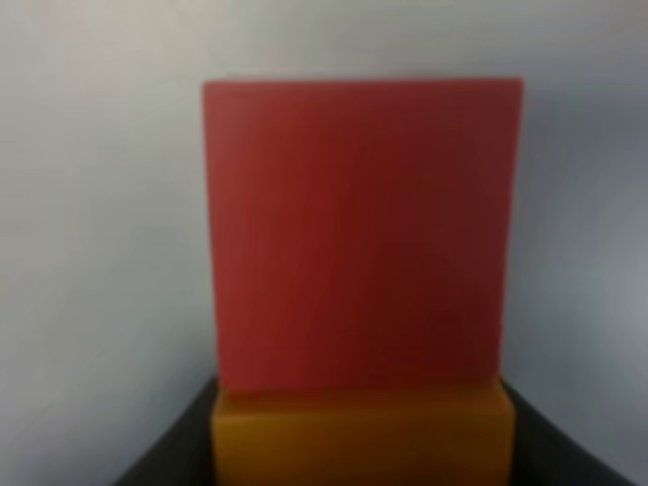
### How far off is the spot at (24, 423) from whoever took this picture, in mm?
146

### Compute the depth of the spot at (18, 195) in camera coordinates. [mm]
133

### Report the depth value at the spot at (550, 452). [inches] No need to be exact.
4

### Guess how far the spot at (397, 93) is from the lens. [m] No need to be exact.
0.10

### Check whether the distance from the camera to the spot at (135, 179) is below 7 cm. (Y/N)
N

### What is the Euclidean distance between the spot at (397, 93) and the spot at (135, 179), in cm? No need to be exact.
7

